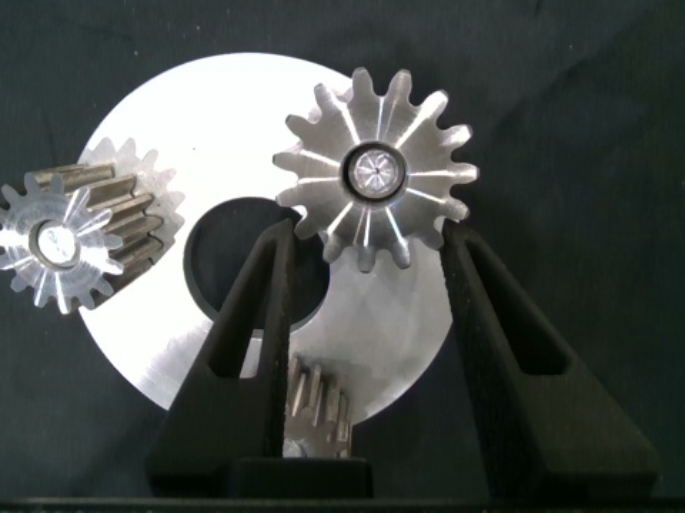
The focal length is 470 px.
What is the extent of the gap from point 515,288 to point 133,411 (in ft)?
0.531

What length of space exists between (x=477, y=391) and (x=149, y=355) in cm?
12.7

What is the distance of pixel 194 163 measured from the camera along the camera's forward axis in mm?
149

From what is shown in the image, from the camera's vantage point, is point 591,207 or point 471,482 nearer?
point 591,207

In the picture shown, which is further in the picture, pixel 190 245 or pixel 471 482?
pixel 471 482

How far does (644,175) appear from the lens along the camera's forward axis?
0.149m

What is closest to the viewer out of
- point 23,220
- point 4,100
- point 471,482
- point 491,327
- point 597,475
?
point 597,475

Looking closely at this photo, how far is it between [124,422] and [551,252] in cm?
17.7

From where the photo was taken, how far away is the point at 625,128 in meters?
0.145

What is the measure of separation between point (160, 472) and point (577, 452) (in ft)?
0.195

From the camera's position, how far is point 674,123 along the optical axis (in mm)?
144

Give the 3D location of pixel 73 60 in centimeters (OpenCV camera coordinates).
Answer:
(-8.8, -6.5, 14.8)

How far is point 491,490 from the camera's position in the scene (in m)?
0.087

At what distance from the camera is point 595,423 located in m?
0.071

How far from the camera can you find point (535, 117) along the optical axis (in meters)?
0.146

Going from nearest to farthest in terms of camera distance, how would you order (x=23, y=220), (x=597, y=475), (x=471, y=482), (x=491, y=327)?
1. (x=597, y=475)
2. (x=491, y=327)
3. (x=23, y=220)
4. (x=471, y=482)

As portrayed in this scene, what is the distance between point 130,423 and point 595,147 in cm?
20.1

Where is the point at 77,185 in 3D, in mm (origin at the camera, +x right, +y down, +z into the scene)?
(-78, -21, 133)

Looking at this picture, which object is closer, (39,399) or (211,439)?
(211,439)

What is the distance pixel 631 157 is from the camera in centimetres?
14.8

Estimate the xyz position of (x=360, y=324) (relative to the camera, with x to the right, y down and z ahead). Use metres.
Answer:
(0.006, 0.023, 0.160)

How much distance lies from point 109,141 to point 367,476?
135mm

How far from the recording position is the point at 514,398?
7.5cm
